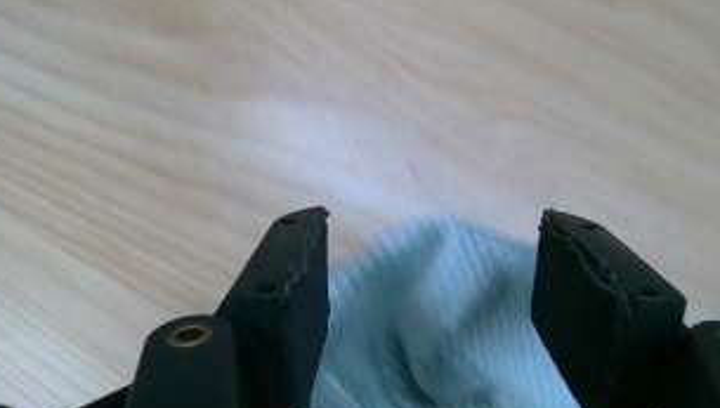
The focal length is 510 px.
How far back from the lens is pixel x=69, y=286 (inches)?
5.6in
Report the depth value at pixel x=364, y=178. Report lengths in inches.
6.3in
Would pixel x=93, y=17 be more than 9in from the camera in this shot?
no
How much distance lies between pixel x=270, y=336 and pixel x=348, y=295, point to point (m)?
0.057m
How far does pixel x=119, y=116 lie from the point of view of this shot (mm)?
161mm
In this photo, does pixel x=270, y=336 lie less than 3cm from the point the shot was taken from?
no
